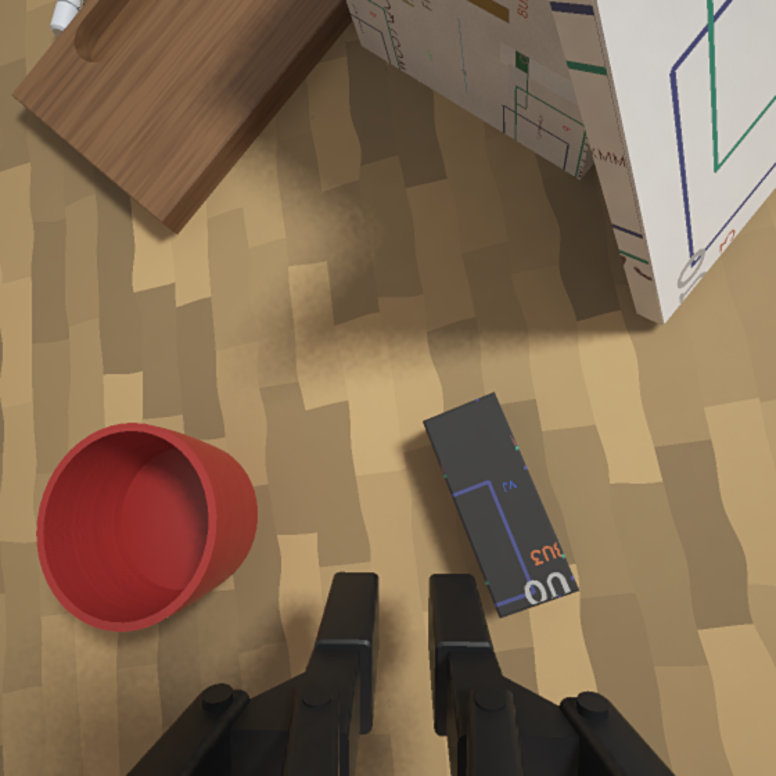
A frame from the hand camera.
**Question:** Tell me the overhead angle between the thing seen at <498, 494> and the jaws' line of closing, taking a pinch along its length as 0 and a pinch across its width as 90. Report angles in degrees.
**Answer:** 69 degrees.

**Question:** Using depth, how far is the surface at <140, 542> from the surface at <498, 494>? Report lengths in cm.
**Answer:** 12 cm.

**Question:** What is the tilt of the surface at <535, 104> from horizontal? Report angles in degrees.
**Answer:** 90 degrees.

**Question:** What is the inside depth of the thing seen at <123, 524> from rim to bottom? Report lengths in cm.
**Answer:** 3 cm.

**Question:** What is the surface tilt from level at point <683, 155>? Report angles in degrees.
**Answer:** 67 degrees.

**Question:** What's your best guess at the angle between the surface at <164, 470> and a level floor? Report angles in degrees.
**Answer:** 0 degrees.

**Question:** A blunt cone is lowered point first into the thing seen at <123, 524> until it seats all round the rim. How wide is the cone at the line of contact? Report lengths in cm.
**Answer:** 5 cm.

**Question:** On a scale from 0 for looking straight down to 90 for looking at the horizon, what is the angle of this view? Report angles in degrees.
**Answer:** 15 degrees.

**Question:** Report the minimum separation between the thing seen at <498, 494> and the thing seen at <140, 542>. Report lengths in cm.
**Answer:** 6 cm.

